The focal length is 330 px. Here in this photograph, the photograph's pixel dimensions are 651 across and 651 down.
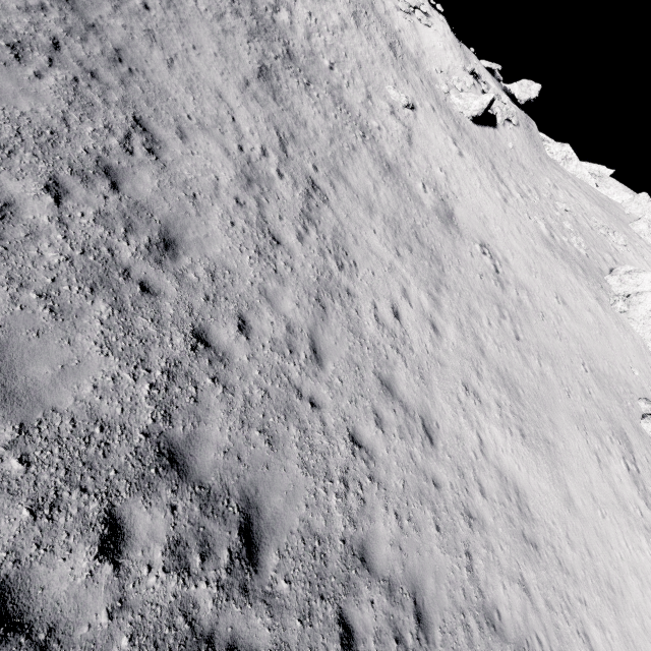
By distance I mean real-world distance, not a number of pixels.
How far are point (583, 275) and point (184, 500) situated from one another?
91.7ft

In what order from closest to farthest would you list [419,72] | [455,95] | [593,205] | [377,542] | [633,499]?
[377,542] < [633,499] < [419,72] < [455,95] < [593,205]

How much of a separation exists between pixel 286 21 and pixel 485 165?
17.2 m

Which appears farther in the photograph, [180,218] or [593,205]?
[593,205]

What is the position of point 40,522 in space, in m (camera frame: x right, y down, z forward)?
(-3.33, 2.30, 3.80)

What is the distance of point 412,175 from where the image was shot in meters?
17.5

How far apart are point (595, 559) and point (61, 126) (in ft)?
61.7

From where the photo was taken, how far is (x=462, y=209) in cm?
1889

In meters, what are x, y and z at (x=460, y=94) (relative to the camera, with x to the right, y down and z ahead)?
(11.96, -20.53, 28.88)

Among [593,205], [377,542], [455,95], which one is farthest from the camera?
[593,205]

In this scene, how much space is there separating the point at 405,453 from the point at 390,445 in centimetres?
55

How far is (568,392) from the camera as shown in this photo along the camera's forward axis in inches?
581

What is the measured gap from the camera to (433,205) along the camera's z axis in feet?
56.3

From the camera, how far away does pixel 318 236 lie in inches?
420

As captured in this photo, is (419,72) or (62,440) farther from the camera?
(419,72)

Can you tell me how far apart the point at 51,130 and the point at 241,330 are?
525cm

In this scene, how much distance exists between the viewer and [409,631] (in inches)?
243

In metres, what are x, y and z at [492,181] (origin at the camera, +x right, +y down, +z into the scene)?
(12.53, -10.78, 24.38)

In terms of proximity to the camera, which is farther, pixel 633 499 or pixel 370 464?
pixel 633 499

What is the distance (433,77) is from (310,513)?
34.3m

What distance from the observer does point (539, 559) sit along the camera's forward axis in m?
9.45

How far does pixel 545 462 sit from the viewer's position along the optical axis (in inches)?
464

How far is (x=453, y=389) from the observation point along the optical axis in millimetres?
11008
